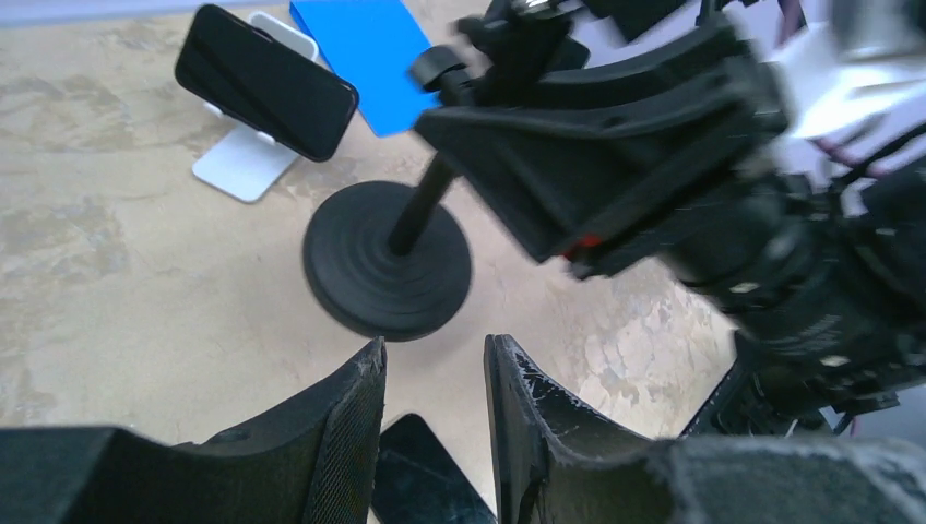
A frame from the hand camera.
Were this image turned on its side counterclockwise, would the black phone seen at (239, 70) be shown below or above the thin dark phone seen at (426, 493)?
Below.
To push the black phone seen at (239, 70) toward the thin dark phone seen at (426, 493), should I put my hand on the right or left side of the black phone seen at (239, 70), as seen from the camera?
Left.
If each object's y is its pixel distance from the top edge of the image, which is farther from zero, the thin dark phone seen at (426, 493) or the black phone seen at (239, 70)?
The thin dark phone.
